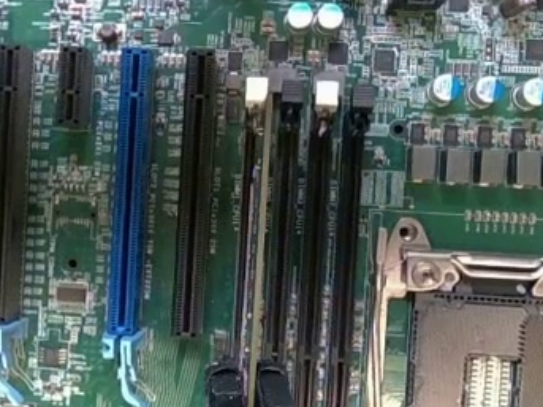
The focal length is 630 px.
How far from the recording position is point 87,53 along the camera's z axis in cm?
19.6

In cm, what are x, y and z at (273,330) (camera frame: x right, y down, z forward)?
(0.0, 4.0, 19.9)

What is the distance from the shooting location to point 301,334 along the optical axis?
0.652 feet

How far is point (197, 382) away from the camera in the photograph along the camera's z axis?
0.20 meters

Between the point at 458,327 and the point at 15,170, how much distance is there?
149 millimetres

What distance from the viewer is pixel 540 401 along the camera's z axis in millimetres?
202

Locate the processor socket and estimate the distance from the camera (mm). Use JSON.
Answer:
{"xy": [499, 379], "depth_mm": 201}

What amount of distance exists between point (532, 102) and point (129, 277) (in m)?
0.13

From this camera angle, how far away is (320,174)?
7.82 inches

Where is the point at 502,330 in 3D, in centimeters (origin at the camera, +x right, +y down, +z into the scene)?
(7.1, 3.9, 20.1)

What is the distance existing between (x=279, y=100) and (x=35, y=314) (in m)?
0.11

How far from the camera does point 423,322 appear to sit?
20.0cm

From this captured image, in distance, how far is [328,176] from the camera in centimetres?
19.9

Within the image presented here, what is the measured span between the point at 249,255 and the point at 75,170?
6.4 centimetres

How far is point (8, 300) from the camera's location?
192 millimetres
